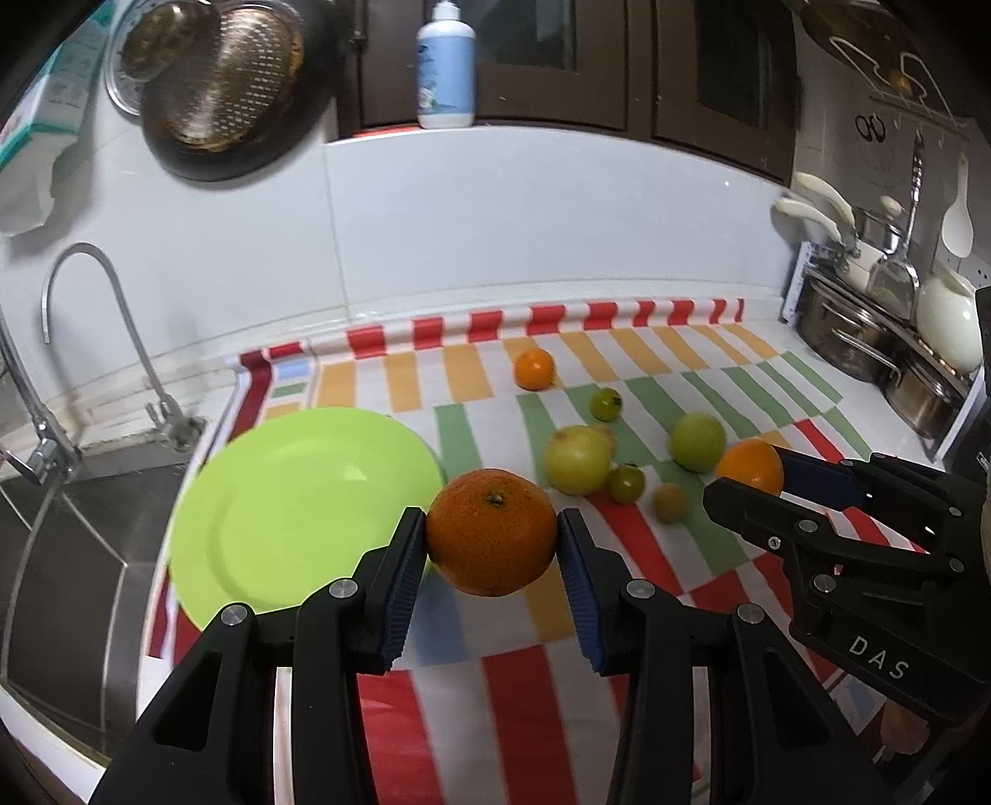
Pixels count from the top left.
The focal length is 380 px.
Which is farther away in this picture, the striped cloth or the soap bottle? the soap bottle
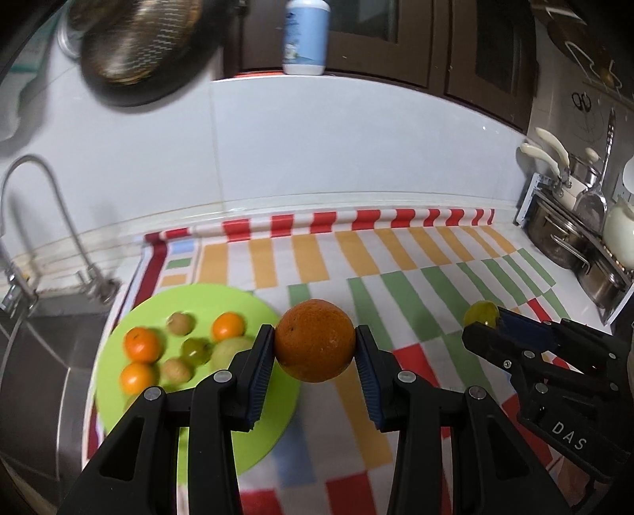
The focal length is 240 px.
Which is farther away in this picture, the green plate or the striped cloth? the striped cloth
